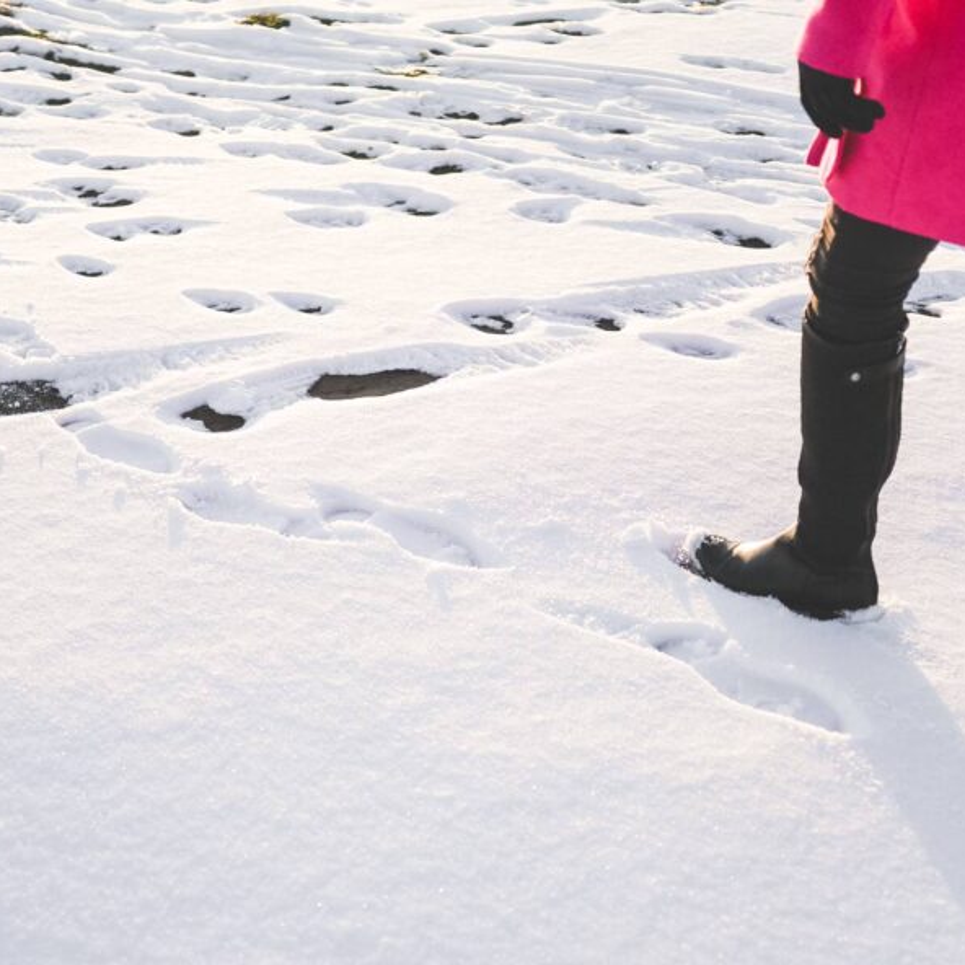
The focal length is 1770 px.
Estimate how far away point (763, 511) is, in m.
2.91
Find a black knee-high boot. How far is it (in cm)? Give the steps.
Location: (827, 484)
Endpoints: (784, 605), (881, 341)
Span in pixels = √((881 − 784)² + (605 − 341)²) = 281 px
Real span ≈ 39.7 cm
Depth = focal length × real span ÷ span in pixels = 1770 × 39.7 ÷ 281 = 250.1 cm
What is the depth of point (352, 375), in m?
3.36
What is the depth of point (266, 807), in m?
2.18
